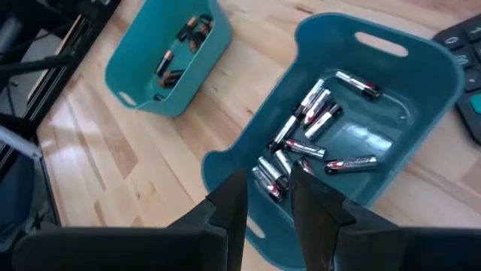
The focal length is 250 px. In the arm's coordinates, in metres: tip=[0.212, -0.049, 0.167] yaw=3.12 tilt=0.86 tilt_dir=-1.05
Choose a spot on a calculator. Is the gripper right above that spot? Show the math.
Calculator: pixel (460, 38)
Spot straight below the gripper: (340, 206)
Error right in the image ≈ 0.123 m
Error up in the image ≈ 0.140 m
Image right, in the arm's axes = (cos(yaw), sin(yaw)) = (cos(3.12), sin(3.12)) = (-1.000, 0.022)
Image up, in the arm's axes = (-sin(yaw), cos(yaw)) = (-0.022, -1.000)
Move = error right × image right + error up × image up = 0.123 × (-1.000, 0.022) + 0.140 × (-0.022, -1.000) = (-0.126, -0.137) m
Target = tip + move = (0.212, -0.049) + (-0.126, -0.137) = (0.086, -0.186) m
Length of the move = √((-0.126)² + (-0.137)²) = 0.186 m
Lined up (within 0.02 m)? 0.186 ≥ 0.02, so no
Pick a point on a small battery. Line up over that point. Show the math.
Small battery: pixel (363, 162)
Spot straight below the gripper: (340, 206)
Error right in the image ≈ 0.028 m
Error up in the image ≈ 0.039 m
Image right, in the arm's axes = (cos(yaw), sin(yaw)) = (cos(3.12), sin(3.12)) = (-1.000, 0.022)
Image up, in the arm's axes = (-sin(yaw), cos(yaw)) = (-0.022, -1.000)
Move = error right × image right + error up × image up = 0.028 × (-1.000, 0.022) + 0.039 × (-0.022, -1.000) = (-0.029, -0.038) m
Target = tip + move = (0.212, -0.049) + (-0.029, -0.038) = (0.183, -0.087) m
Length of the move = √((-0.029)² + (-0.038)²) = 0.048 m
Already lined up (within 0.02 m)? 0.048 ≥ 0.02, so no
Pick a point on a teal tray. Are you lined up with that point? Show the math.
Teal tray: pixel (149, 38)
Spot straight below the gripper: (340, 206)
Error right in the image ≈ -0.265 m
Error up in the image ≈ 0.281 m
Image right, in the arm's axes = (cos(yaw), sin(yaw)) = (cos(3.12), sin(3.12)) = (-1.000, 0.022)
Image up, in the arm's axes = (-sin(yaw), cos(yaw)) = (-0.022, -1.000)
Move = error right × image right + error up × image up = -0.265 × (-1.000, 0.022) + 0.281 × (-0.022, -1.000) = (0.259, -0.287) m
Target = tip + move = (0.212, -0.049) + (0.259, -0.287) = (0.471, -0.336) m
Length of the move = √(0.259² + (-0.287)²) = 0.387 m
Lined up (within 0.02 m)? 0.387 ≥ 0.02, so no
